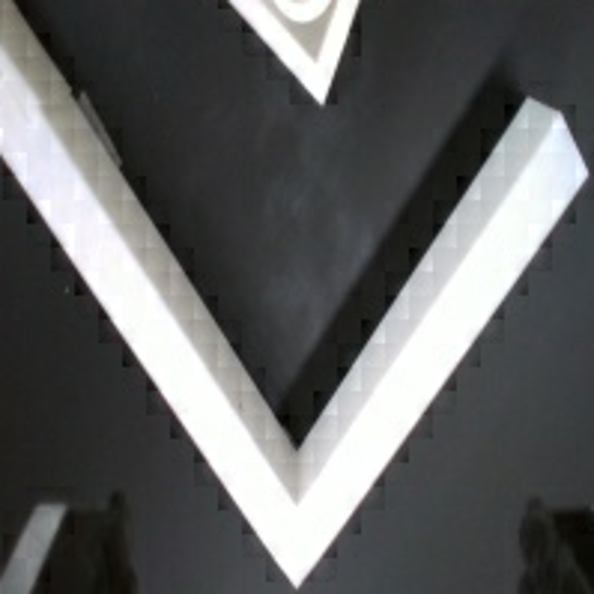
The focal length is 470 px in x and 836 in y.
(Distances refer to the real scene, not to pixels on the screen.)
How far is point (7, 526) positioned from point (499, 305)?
0.27 meters

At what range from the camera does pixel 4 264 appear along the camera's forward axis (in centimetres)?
23.4

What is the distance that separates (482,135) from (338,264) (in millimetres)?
75

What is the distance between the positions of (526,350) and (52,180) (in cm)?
23.0

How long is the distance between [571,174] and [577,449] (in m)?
0.10

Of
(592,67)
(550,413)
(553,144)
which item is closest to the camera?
(553,144)

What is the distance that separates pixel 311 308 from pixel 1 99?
14.5 centimetres

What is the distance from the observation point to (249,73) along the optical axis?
21.6 cm

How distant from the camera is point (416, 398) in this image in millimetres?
217

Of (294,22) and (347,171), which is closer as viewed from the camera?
(294,22)

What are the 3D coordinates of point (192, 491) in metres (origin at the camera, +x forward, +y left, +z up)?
(0.259, 0.057, -0.060)

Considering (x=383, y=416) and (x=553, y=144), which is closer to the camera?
(x=553, y=144)

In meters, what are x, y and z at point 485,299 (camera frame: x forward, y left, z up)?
(0.207, -0.082, -0.001)

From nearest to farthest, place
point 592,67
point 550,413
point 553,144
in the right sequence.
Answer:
point 553,144 < point 592,67 < point 550,413

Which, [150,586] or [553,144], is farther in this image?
[150,586]

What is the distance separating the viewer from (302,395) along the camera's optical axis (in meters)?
0.25

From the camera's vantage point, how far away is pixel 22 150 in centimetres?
19.6

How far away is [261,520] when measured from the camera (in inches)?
9.09

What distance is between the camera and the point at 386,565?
270 mm

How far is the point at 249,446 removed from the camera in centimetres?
22.3

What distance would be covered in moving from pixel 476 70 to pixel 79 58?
0.595 feet

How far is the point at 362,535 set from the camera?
26.6 centimetres

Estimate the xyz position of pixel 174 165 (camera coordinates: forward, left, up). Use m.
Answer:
(0.224, 0.058, 0.035)
